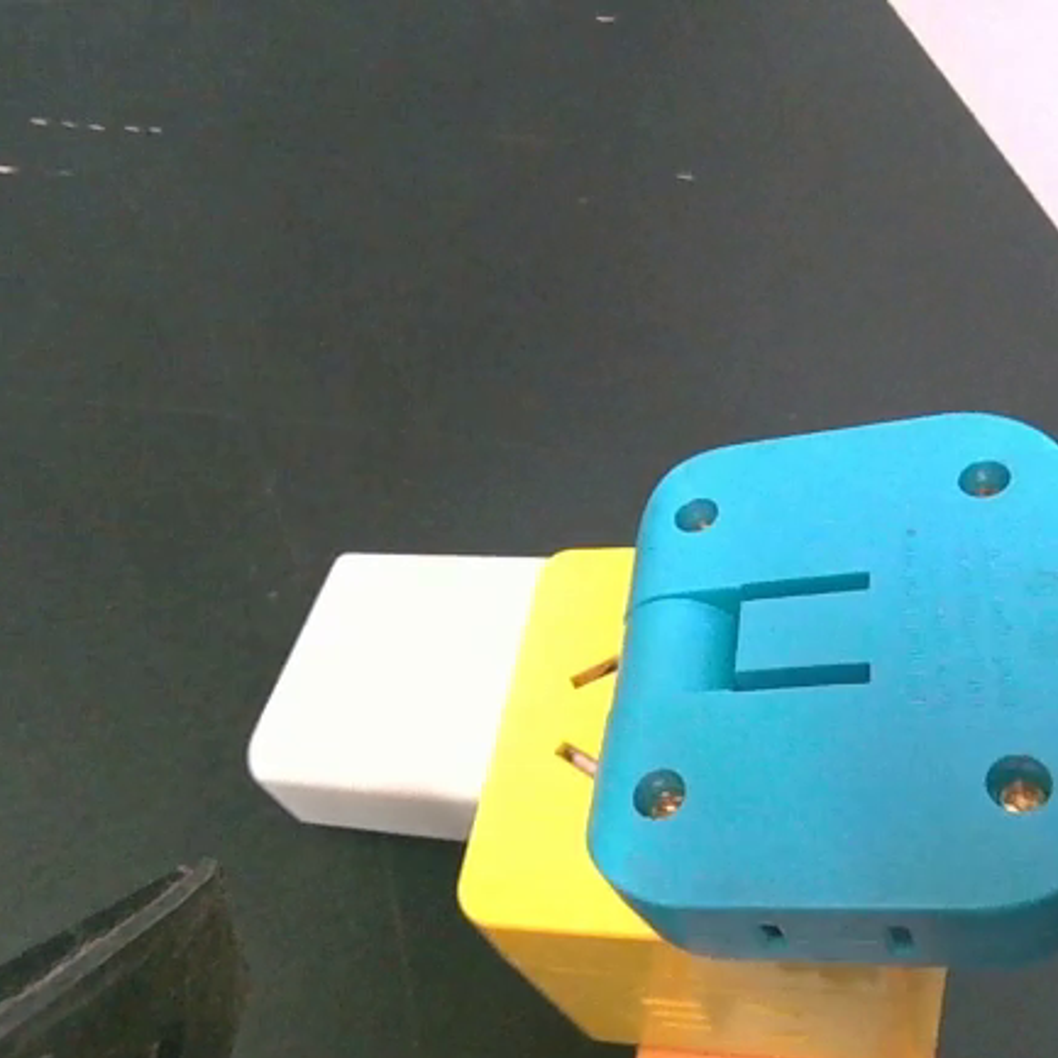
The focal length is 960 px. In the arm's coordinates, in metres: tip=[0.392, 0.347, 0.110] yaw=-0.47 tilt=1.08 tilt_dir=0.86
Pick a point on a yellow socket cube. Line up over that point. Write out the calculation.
Yellow socket cube: at (531, 890)
Going straight down, the gripper lands at: (668, 923)
Error right in the picture ≈ -0.008 m
Error up in the picture ≈ 0.008 m
Picture right, in the arm's axes = (cos(yaw), sin(yaw)) = (cos(-0.47), sin(-0.47)) = (0.892, -0.453)
Picture up, in the arm's axes = (-sin(yaw), cos(yaw)) = (0.453, 0.892)
Move = error right * picture right + error up * picture up = -0.008 * (0.892, -0.453) + 0.008 * (0.453, 0.892) = (-0.004, 0.011) m
Target = tip + move = (0.392, 0.347) + (-0.004, 0.011) = (0.388, 0.358) m
Distance to move = sqrt((-0.004)^2 + 0.011^2) = 0.012 m
Lined up before moving (within 0.02 m)? 0.012 < 0.02, so yes
